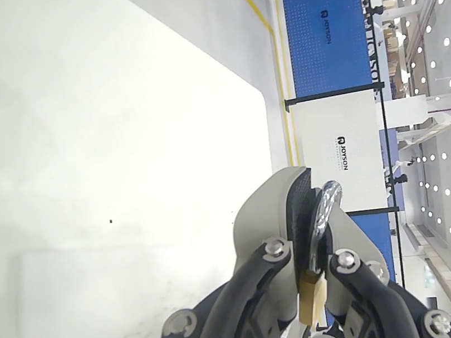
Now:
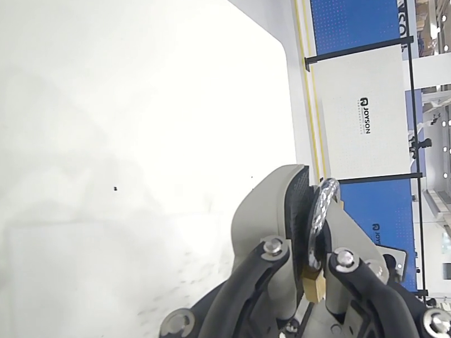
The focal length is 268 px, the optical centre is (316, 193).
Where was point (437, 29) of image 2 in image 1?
[407, 74]
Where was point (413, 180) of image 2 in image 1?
[391, 214]
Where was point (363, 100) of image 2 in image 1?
[341, 139]
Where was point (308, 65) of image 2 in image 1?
[287, 107]
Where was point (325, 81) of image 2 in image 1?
[304, 121]
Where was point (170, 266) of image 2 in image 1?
[154, 293]
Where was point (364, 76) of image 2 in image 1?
[341, 117]
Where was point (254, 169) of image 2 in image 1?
[234, 204]
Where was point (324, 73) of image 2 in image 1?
[303, 114]
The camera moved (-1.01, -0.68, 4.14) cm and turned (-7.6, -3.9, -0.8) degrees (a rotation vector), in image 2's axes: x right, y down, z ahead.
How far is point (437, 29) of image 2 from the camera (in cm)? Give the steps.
Match in image 1: (407, 74)
Lens distortion: too large to triangulate
Depth ~ 671.6 cm
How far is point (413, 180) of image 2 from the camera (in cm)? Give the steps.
Match in image 1: (391, 214)
Lens distortion: small
Corrected for the turn = (391, 214) rotated by (7.6, 3.9, 0.8) degrees = (411, 180)
Shift in x = 411 - 413 = -2 px, too small to triangulate
Depth ~ 320.0 cm
